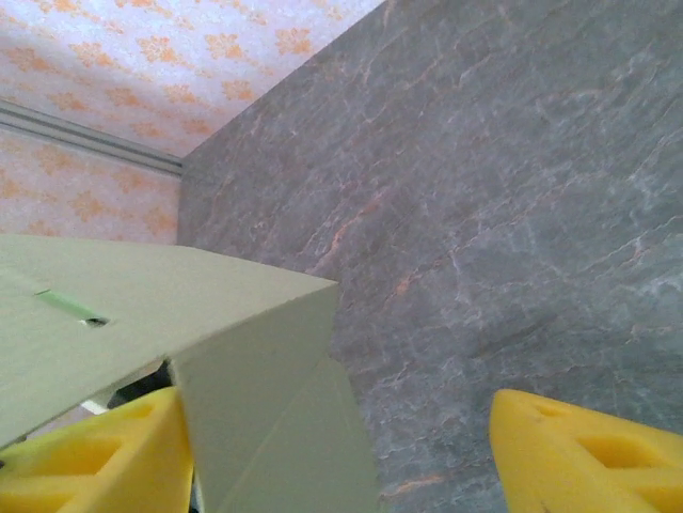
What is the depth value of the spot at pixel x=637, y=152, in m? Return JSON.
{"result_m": 0.283}
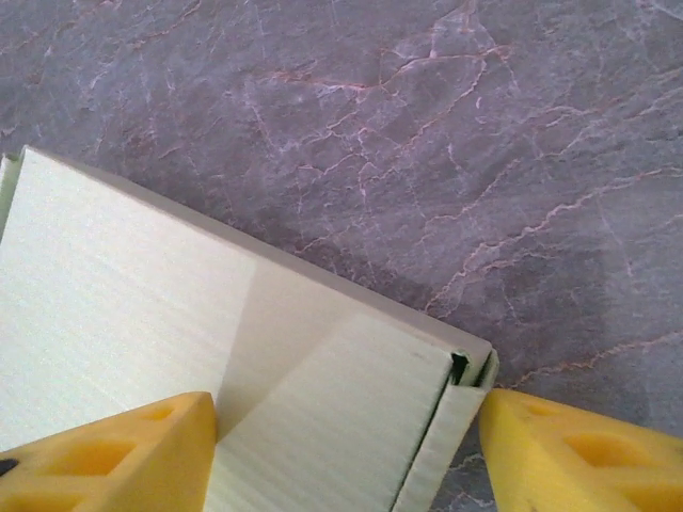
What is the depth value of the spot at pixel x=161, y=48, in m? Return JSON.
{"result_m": 0.162}
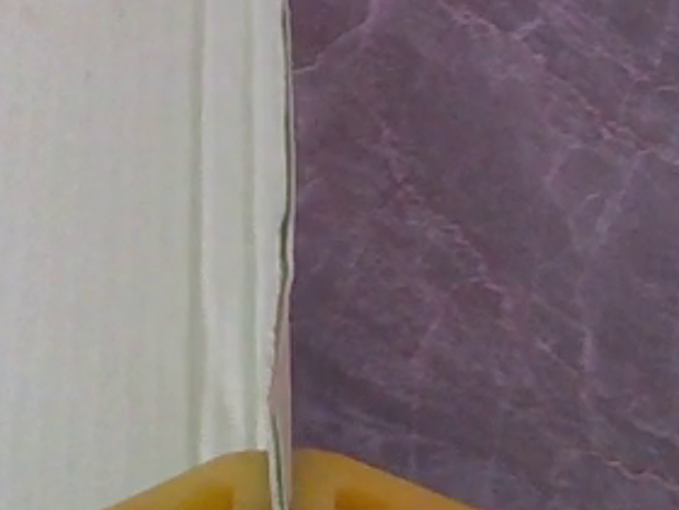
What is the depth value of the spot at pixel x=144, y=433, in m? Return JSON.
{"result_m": 0.126}
